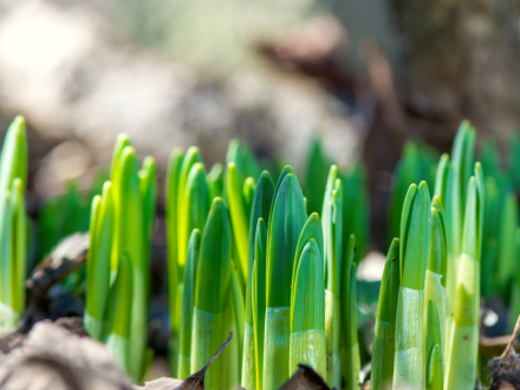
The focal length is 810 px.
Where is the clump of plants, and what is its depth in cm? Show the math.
Pixel: (122, 260)
Edge pixels: (122, 366), (124, 135)
Apparent size = √((124 − 122)² + (366 − 135)²) = 231 px
Actual size ≈ 10.4 cm
Depth = focal length × actual size / apparent size = 810 × 10.4 / 231 = 36.5 cm
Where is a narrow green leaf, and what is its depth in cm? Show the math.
Pixel: (188, 304)
Edge pixels: (182, 377), (194, 229)
Apparent size = √((194 − 182)² + (377 − 229)²) = 148 px
Actual size ≈ 6.2 cm
Depth = focal length × actual size / apparent size = 810 × 6.2 / 148 = 33.9 cm
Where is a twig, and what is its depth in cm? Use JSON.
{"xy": [519, 325], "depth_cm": 32.0}
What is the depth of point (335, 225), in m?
0.321
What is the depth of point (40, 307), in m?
0.400
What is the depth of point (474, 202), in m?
0.328
